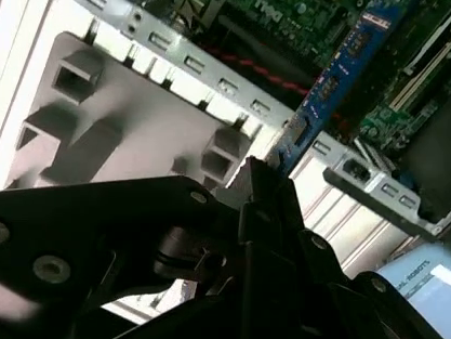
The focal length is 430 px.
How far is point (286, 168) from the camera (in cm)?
15.9
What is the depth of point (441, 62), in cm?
37.1
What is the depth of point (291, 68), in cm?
24.4
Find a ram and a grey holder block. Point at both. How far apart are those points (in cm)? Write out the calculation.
Ram: pixel (349, 49), depth ≈ 14.9 cm
Grey holder block: pixel (129, 125), depth ≈ 42.4 cm
Offset in the image plane ≈ 14.9 cm
Depth offset = 42.4 − 14.9 = 27.5 cm
Distance = √(offset in the image plane² + depth offset²) = √(14.9² + 27.5²) = 31.3 cm
